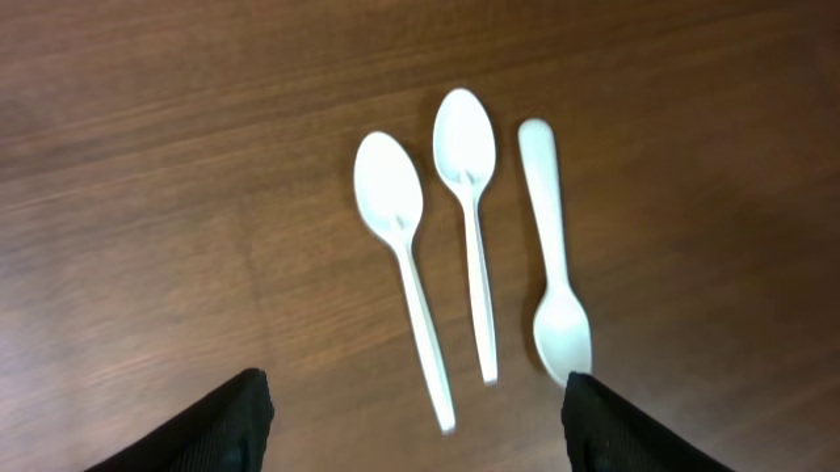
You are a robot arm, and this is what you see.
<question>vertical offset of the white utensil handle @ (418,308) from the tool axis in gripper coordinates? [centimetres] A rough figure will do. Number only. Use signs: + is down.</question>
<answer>7</answer>
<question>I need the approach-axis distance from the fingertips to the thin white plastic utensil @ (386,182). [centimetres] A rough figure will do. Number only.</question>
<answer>16</answer>
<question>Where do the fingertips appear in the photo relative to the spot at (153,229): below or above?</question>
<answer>below</answer>
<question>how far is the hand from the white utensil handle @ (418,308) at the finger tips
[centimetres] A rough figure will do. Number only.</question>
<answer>14</answer>
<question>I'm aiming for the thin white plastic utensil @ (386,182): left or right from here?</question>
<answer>left</answer>
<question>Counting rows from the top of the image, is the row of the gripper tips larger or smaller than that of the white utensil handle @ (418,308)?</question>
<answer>larger</answer>
